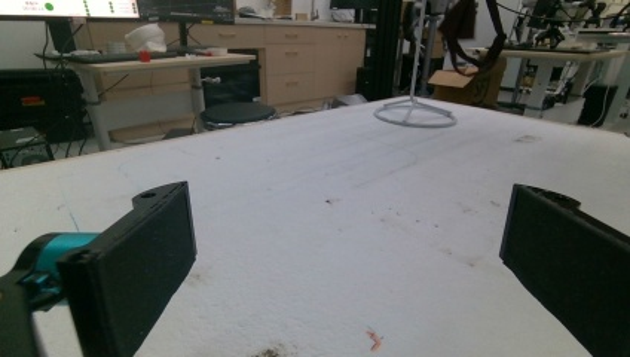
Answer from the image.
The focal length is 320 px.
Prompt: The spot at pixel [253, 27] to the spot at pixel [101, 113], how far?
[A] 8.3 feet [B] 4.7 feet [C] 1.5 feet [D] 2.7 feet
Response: [B]

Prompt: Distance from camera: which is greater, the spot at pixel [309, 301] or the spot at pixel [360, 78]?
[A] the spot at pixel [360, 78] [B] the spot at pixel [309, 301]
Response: [A]

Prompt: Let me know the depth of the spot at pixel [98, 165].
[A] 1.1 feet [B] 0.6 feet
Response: [A]

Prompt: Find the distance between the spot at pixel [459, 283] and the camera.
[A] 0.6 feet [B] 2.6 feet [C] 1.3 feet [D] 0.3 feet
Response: [A]

